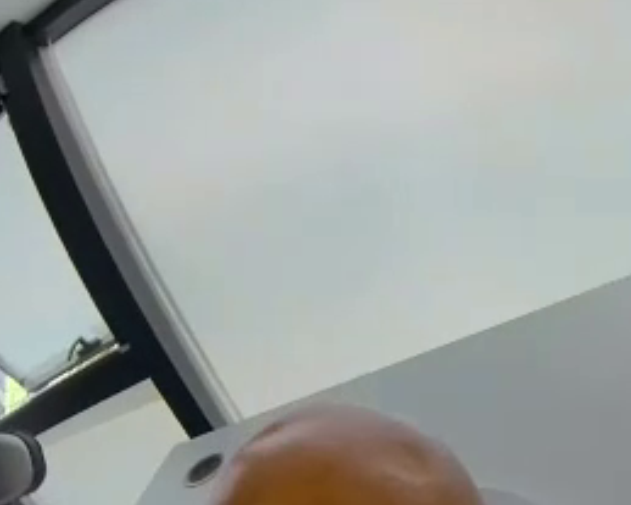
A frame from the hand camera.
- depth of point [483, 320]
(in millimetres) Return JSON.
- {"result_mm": 850}
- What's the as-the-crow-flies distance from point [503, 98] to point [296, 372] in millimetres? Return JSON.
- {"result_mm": 822}
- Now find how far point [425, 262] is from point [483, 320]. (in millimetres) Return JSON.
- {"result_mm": 214}
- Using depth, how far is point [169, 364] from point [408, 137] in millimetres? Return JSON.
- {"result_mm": 739}
